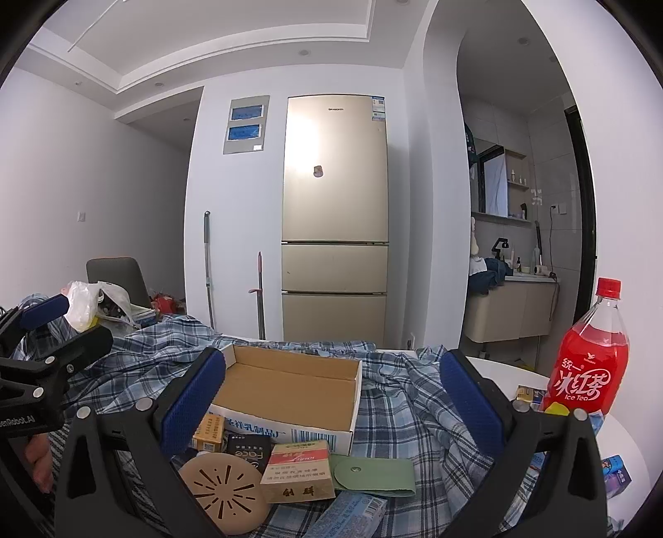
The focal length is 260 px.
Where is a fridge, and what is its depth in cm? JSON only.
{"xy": [335, 243], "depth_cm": 121.5}
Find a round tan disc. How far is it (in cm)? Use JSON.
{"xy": [224, 482], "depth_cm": 14.8}
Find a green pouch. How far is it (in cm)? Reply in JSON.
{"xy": [385, 477], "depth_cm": 17.9}
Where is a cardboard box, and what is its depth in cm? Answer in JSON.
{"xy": [298, 473], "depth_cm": 15.5}
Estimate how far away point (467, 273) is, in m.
1.28
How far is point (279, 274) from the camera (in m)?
1.75
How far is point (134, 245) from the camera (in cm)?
235.2
